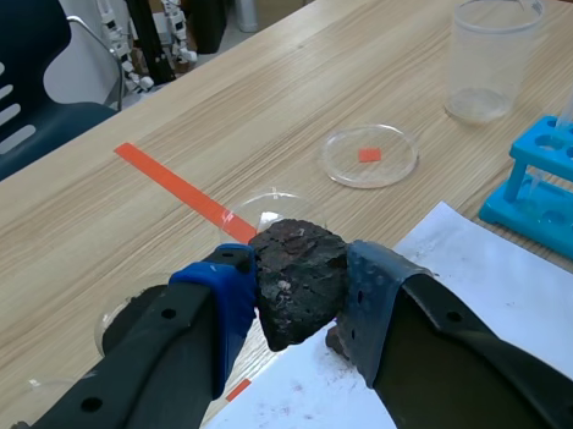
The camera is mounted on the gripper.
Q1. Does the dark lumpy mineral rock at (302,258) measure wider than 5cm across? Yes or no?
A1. No

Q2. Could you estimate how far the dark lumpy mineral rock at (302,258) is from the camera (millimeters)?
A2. ~128mm

